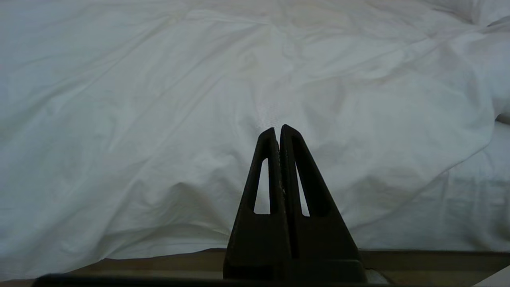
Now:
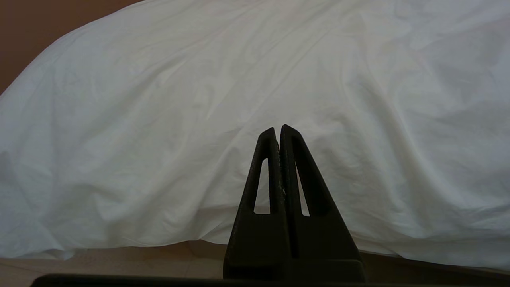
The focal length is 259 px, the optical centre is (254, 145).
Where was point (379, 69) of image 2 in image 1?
[265, 110]
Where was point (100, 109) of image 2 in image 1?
out of view
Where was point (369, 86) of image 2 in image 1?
[256, 126]
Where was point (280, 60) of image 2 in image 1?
[183, 97]
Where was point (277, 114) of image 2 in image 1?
[181, 149]
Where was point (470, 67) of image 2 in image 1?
[326, 114]
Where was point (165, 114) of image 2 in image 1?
[62, 143]
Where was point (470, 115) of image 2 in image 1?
[323, 151]
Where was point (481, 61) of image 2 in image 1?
[332, 110]
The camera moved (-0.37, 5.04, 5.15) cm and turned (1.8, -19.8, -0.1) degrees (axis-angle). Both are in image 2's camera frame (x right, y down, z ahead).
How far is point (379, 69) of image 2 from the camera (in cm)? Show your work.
In image 1: (265, 110)
Lens distortion: small
Without the rotation = (265, 110) rotated by (-1.8, 19.8, 0.1) degrees = (360, 116)
Disparity in y = 116 - 69 = 47 px
Pixels from centre = 116 - 145 = -29 px
Depth = (focal length * move down - pixels from centre * move ahead) / disparity = (259 * 5.04 - (-29) * 5.15) / 47 = (1305.36 - (-149.35)) / 47 = 1454.71 / 47 = 31.0 cm
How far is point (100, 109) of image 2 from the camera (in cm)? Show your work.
In image 1: out of view, so can't triangulate
Depth by eye ≈ 36.6 cm
